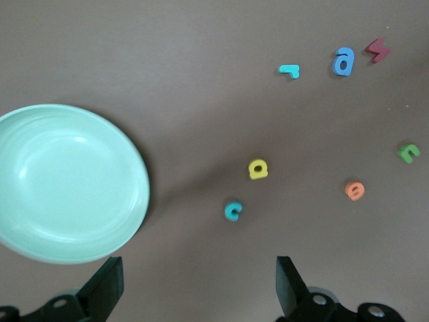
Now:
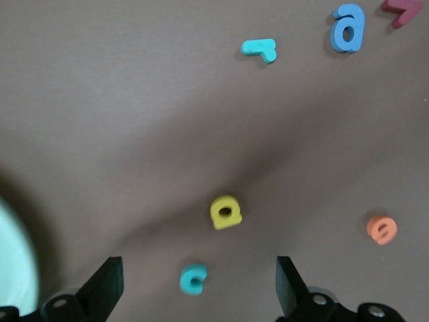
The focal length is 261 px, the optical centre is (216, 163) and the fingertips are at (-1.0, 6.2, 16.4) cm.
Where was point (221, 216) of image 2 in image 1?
[255, 171]
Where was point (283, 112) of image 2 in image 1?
[299, 110]
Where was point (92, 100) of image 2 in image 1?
[181, 87]
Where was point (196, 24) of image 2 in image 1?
[253, 52]
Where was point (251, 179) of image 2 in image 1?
[276, 150]
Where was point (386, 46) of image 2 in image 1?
[366, 74]
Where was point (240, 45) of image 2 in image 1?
[278, 67]
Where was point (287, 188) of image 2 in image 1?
[297, 158]
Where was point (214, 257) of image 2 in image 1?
[247, 197]
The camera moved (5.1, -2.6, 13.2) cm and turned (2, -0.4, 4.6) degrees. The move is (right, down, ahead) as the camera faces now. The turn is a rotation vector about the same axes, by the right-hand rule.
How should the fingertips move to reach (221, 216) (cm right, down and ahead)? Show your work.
Same point in image 1: (255, 171)
Lens distortion: small
With the camera's turn undone = (255, 171) rotated by (-2, 0.4, -4.6) degrees = (258, 177)
Parallax in y = 177 − 216 = -39 px
Pixels from centre = 177 − 163 = 14 px
Depth = (focal length × move down − pixels from centre × move ahead) / parallax = (261 × (-2.6) − 14 × 13.2) / (-39) = (-678.6 − 184.8) / (-39) = -863.4 / (-39) = 22.1 cm
Right of the camera = (x − centre x) × depth / focal length = (221 − 216) × 22.1 / 261 = 0.4 cm
Down from the camera = (y − centre y) × depth / focal length = (216 − 163) × 22.1 / 261 = 4.5 cm
From the fingertips = (right, down, depth) − fingertips = (0.4, 4.5, 22.1) − (-1.0, 6.2, 16.4) = (1.4, -1.7, 5.7) cm
Between the fingers? no
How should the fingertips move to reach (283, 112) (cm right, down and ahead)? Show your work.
Same point in image 1: (299, 110)
Lens distortion: small
With the camera's turn undone = (299, 110) rotated by (-2, 0.4, -4.6) degrees = (296, 113)
Parallax in x = 296 − 283 = 13 px
Pixels from centre = 296 − 216 = 80 px
Depth = (focal length × move right − pixels from centre × move ahead) / parallax = (261 × 5.1 − 80 × 13.2) / 13 = (1331.1 − 1056) / 13 = 275.1 / 13 = 21.2 cm
Right of the camera = (x − centre x) × depth / focal length = (283 − 216) × 21.2 / 261 = 5.4 cm
Down from the camera = (y − centre y) × depth / focal length = (112 − 163) × 21.2 / 261 = -4.1 cm
From the fingertips = (right, down, depth) − fingertips = (5.4, -4.1, 21.2) − (-1.0, 6.2, 16.4) = (6.4, -10.3, 4.8) cm
Between the fingers? no
